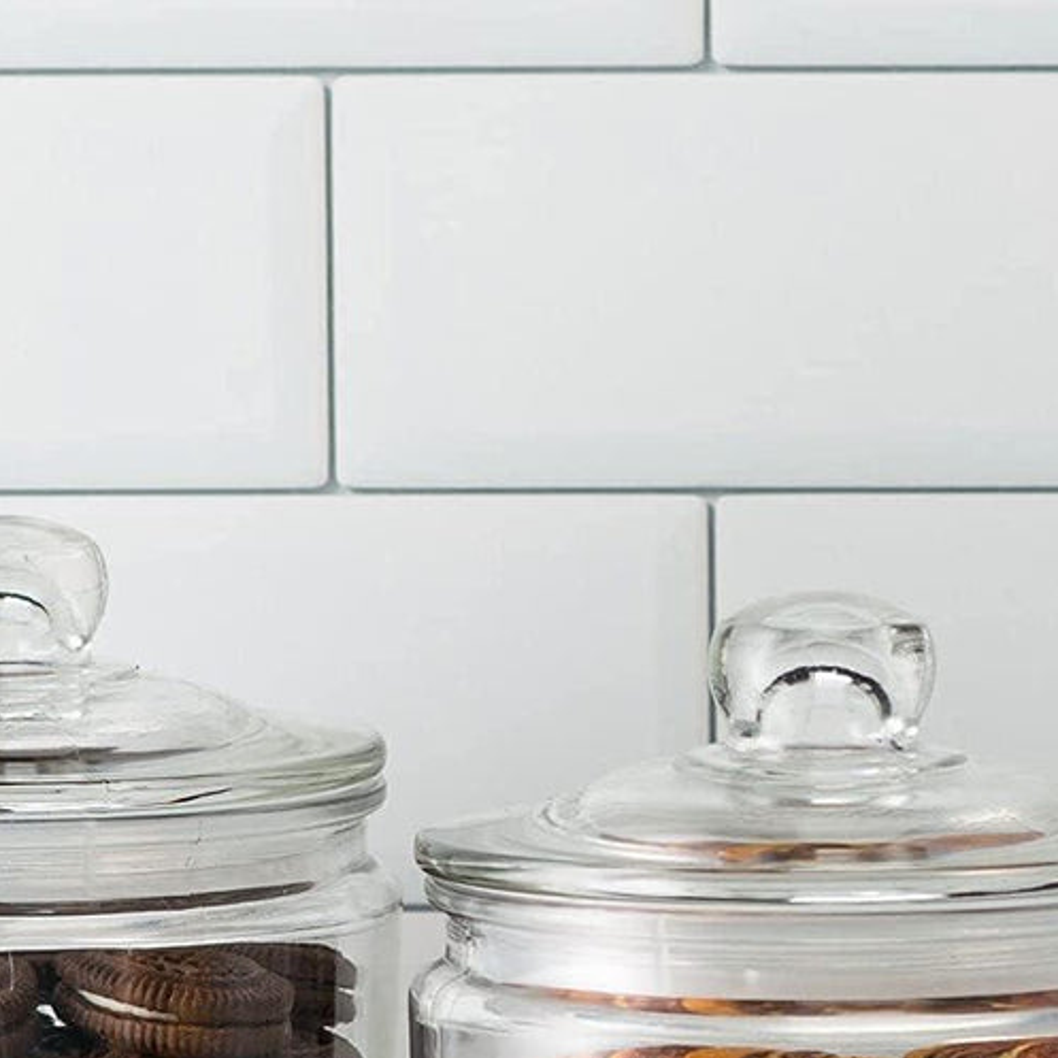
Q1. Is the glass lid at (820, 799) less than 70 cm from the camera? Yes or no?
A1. no

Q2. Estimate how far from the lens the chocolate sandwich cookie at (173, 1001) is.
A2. That's 102.8 cm.

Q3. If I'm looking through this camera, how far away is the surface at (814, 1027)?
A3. 94.8 cm.

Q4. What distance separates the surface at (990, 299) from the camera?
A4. Close to 117.5 cm.

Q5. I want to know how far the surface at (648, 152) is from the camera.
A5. The camera is 117.2 cm from the surface at (648, 152).

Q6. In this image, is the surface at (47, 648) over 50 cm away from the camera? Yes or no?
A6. yes

